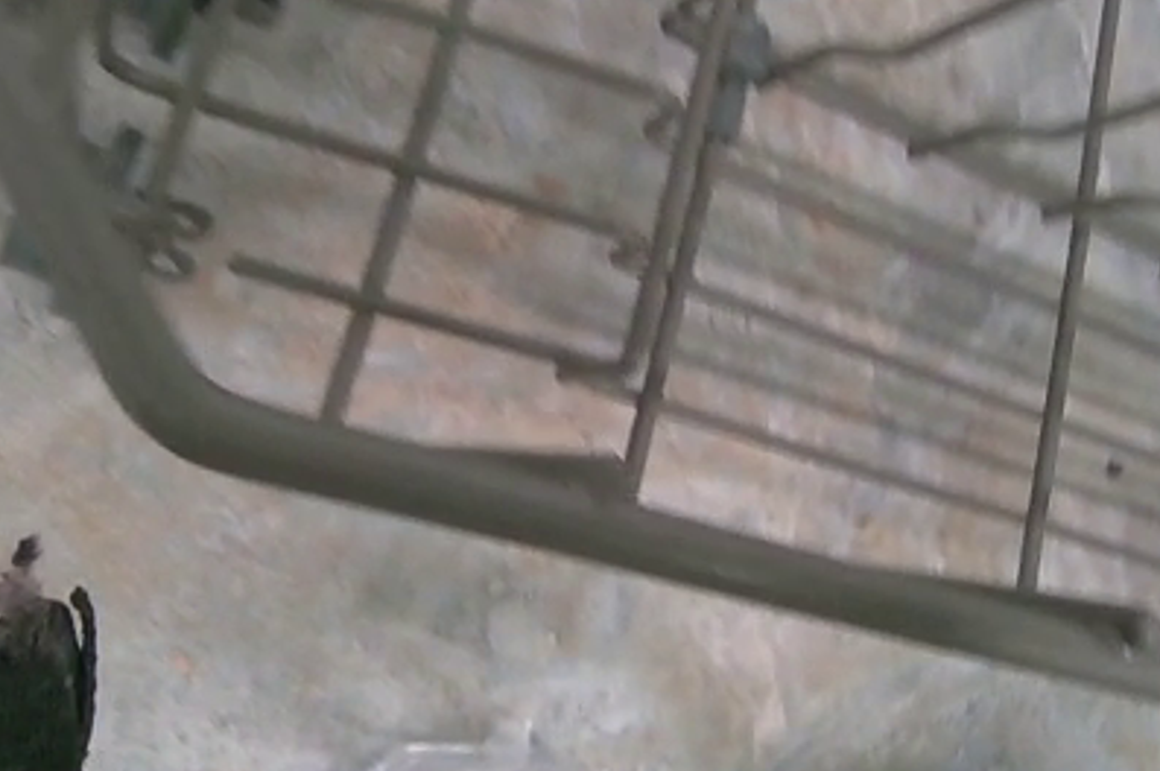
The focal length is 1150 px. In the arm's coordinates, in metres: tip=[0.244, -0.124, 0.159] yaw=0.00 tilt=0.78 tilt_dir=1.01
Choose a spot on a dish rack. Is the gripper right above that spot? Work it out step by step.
Dish rack: at (816, 106)
Where the gripper would land: (285, 542)
Offset right in the image: about 0.133 m
Offset up in the image: about 0.107 m
Image right, in the arm's axes = (cos(yaw), sin(yaw)) = (cos(0.00), sin(0.00)) = (1.000, 0.000)
Image up, in the arm's axes = (-sin(yaw), cos(yaw)) = (0.000, 1.000)
Move = offset right * image right + offset up * image up = 0.133 * (1.000, 0.000) + 0.107 * (0.000, 1.000) = (0.133, 0.107) m
Target = tip + move = (0.244, -0.124) + (0.133, 0.107) = (0.377, -0.017) m
Distance to move = sqrt(0.133^2 + 0.107^2) = 0.171 m
Lined up (within 0.02 m)? 0.171 >= 0.02, so no
